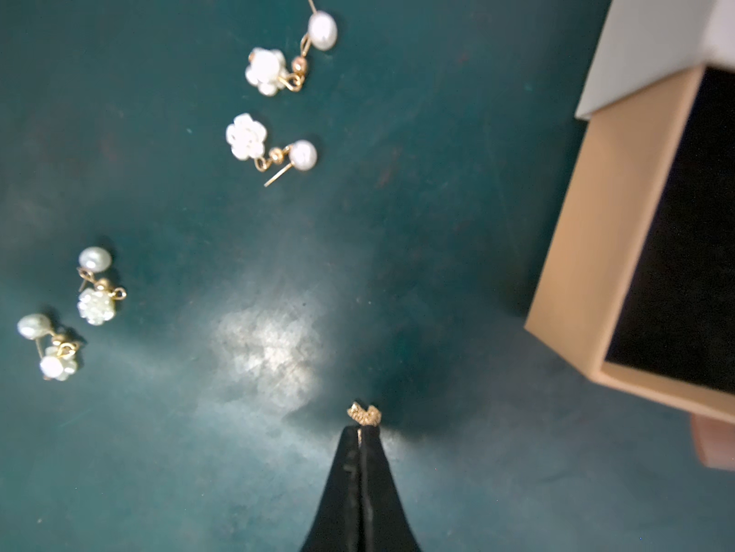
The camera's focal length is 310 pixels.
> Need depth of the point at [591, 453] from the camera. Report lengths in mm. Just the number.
112
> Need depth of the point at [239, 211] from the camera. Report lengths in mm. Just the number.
101
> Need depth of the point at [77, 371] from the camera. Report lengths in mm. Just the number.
111
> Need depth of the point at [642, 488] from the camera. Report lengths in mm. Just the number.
114
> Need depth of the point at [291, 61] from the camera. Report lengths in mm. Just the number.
94
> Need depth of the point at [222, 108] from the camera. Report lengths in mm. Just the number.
97
